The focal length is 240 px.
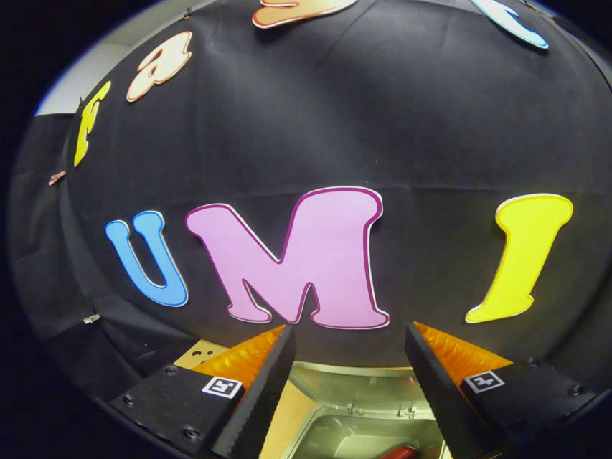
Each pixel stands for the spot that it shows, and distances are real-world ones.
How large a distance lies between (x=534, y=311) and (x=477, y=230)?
30.4 cm

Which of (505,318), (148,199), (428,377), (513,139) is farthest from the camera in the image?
(148,199)

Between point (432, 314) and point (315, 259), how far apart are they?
0.241 metres

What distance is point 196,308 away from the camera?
21.43 inches

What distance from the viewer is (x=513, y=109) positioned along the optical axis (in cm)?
18.1

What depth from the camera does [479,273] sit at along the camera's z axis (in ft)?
0.940

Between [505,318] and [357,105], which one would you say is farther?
[505,318]

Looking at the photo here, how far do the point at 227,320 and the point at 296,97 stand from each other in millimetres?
562

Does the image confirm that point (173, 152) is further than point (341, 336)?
No

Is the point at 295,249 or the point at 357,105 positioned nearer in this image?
the point at 357,105

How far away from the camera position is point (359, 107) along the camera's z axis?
260 mm

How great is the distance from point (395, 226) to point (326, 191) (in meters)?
0.110

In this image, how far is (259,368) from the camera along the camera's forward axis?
0.091 meters

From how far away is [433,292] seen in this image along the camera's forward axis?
32.7 cm

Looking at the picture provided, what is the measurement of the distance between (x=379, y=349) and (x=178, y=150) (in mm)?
617

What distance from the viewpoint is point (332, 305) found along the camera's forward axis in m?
0.392

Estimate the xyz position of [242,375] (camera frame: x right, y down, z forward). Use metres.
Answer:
(-0.032, 0.073, 0.083)

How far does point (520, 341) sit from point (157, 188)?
0.935 meters

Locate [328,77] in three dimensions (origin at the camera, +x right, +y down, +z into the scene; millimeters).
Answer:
(19, -235, 255)

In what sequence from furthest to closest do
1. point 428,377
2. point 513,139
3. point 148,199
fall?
1. point 148,199
2. point 513,139
3. point 428,377

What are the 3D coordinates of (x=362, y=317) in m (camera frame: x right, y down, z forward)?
(0.098, 0.182, 0.387)

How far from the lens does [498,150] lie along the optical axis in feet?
0.707

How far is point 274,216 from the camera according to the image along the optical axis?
1.156 ft
